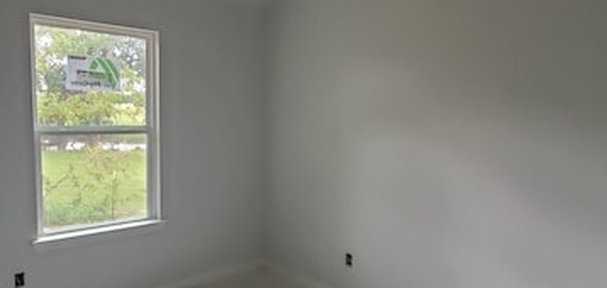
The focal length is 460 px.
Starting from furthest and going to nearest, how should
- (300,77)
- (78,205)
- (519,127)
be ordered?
(300,77)
(78,205)
(519,127)

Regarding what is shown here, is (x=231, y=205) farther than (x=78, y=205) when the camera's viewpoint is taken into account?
Yes

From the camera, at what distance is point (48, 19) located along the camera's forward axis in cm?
273

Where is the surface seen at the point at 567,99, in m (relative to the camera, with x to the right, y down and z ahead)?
(1.26, -0.21, 2.35)

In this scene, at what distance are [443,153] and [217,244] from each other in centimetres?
198

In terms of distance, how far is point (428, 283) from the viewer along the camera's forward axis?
2922 millimetres

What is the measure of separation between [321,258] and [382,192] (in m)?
0.82

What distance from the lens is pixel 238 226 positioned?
153 inches

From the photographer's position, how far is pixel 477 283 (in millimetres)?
2705

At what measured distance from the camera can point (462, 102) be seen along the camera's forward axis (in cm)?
272

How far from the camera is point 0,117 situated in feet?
8.44

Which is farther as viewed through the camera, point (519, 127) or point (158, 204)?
point (158, 204)

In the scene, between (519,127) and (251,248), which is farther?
(251,248)

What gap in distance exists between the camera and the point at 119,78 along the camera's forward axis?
3.14 meters

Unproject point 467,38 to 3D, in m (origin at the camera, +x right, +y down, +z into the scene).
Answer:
(0.90, -0.59, 2.67)

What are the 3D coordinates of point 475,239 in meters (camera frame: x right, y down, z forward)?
(0.97, 0.55, 2.71)

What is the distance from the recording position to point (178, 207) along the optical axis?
138 inches

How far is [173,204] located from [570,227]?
101 inches

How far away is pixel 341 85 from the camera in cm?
334

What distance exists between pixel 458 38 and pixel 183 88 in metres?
1.94

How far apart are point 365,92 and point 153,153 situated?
5.31 ft

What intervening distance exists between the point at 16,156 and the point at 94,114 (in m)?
0.57

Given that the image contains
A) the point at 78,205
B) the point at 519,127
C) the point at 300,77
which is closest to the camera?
the point at 519,127
